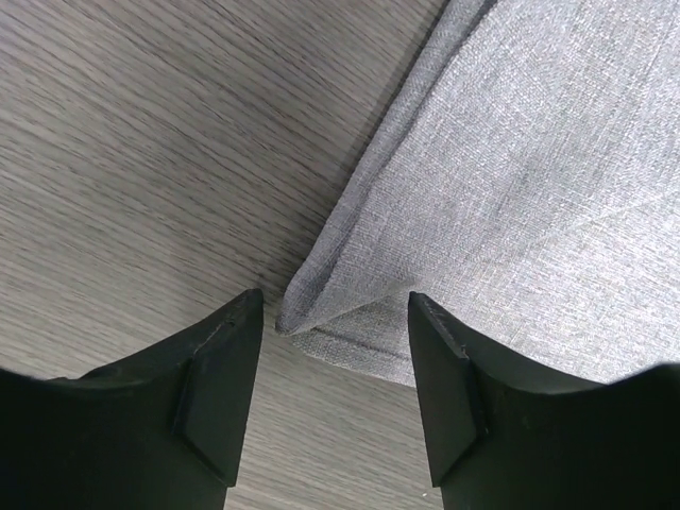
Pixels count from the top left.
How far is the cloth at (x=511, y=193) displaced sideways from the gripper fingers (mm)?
right by 67

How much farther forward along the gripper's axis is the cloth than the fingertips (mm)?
36

